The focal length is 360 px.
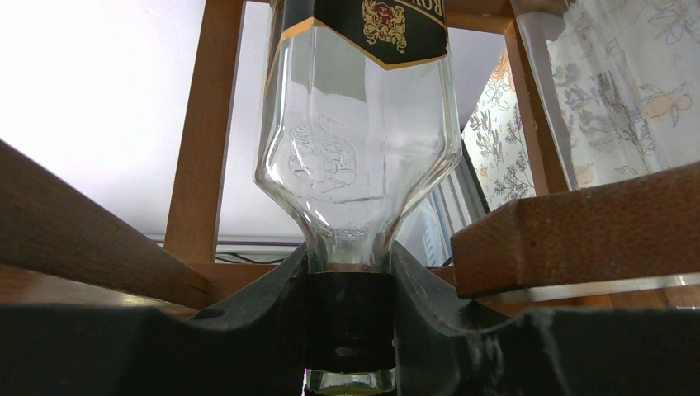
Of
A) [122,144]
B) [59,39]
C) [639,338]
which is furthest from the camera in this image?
[122,144]

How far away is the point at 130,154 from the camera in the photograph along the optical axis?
493mm

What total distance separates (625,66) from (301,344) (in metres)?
0.236

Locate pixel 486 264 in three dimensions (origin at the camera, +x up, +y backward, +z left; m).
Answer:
(-0.013, -0.074, -0.028)

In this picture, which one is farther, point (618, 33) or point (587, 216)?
point (618, 33)

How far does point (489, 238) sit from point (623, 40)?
21.4 cm

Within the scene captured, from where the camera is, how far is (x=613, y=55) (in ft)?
0.704

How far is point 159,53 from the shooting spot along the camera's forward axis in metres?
0.386

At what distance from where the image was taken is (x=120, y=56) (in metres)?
0.386

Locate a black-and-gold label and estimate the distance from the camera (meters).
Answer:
(342,18), 0.108 meters

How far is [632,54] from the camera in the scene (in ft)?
0.664

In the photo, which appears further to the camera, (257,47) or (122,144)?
(122,144)

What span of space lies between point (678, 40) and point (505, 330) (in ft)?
0.732

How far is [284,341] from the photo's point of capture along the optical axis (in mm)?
76

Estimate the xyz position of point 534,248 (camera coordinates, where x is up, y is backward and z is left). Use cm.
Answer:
(-0.8, -6.3, -3.2)

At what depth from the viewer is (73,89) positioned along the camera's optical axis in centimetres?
41.1

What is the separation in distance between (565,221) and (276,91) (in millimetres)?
82

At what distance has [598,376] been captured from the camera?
0.031 meters
